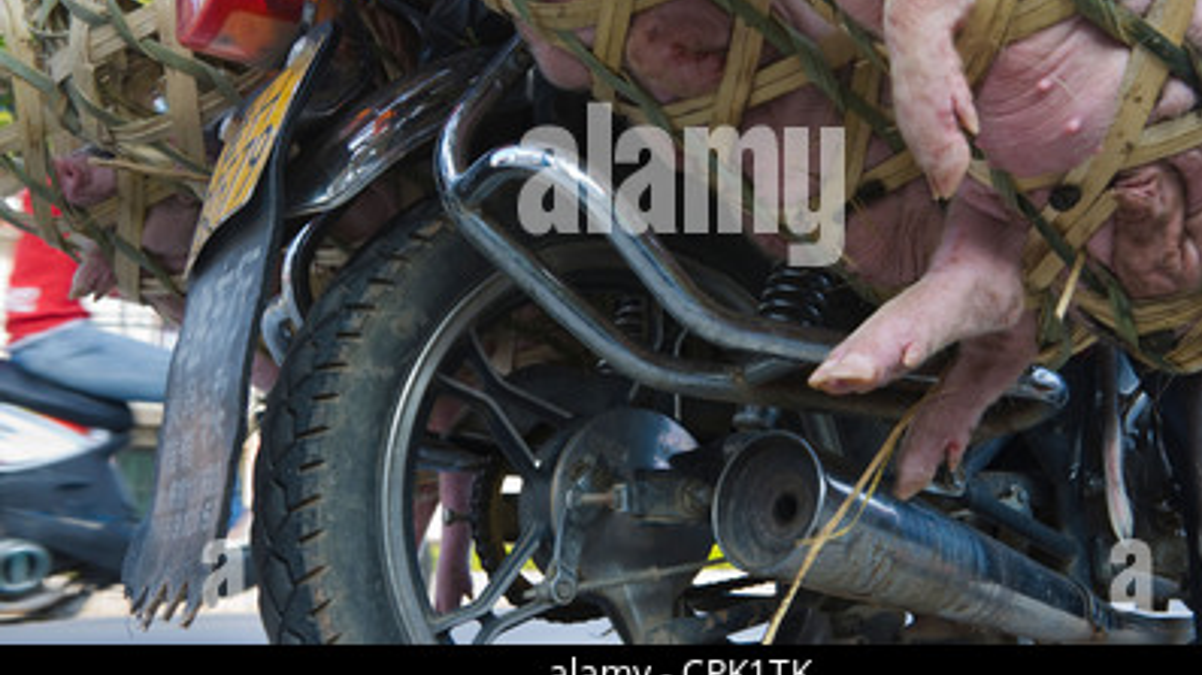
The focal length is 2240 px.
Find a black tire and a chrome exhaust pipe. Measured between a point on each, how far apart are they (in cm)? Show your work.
Black tire: at (358, 425), depth ~ 199.8 cm
Chrome exhaust pipe: at (900, 555), depth ~ 200.0 cm
Offset across the image ~ 49.7 cm
Depth offset = 200.0 - 199.8 = 0.2 cm
Total distance = sqrt(offset across the image**2 + depth offset**2) = sqrt(49.7**2 + 0.2**2) = 49.7 cm
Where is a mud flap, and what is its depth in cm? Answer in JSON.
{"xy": [216, 373], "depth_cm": 201.0}
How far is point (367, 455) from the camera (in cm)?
199.9
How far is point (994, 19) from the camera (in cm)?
167.3
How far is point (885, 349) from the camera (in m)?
1.709
